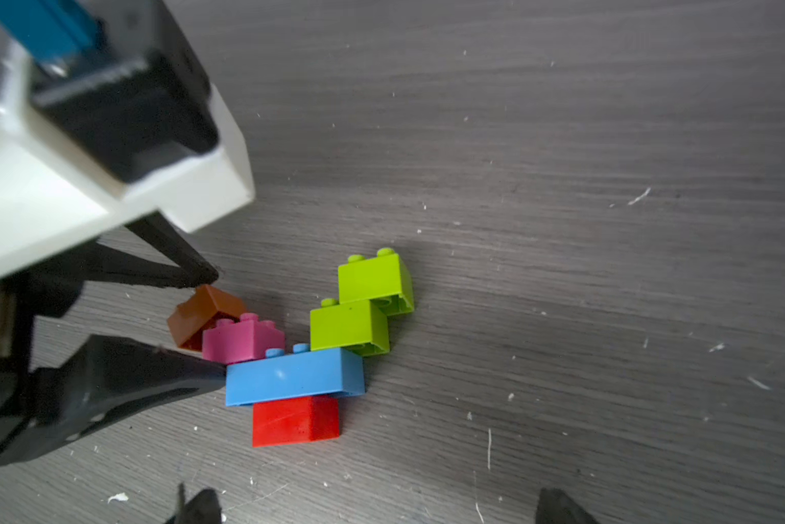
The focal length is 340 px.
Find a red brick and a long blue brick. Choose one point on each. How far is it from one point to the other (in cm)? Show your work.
Red brick: at (294, 423), depth: about 16.2 cm
Long blue brick: at (294, 378), depth: about 16.3 cm
Offset in the image plane: about 2.0 cm
Depth offset = 16.3 - 16.2 = 0.1 cm
Distance = sqrt(offset in the image plane^2 + depth offset^2) = sqrt(2.0^2 + 0.1^2) = 2.0 cm
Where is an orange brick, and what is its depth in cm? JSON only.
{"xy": [202, 313], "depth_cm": 18.6}
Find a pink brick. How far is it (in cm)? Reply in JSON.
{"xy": [242, 339], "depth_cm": 17.8}
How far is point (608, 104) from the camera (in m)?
0.182
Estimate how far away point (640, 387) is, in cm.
14.7
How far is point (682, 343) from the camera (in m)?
0.147
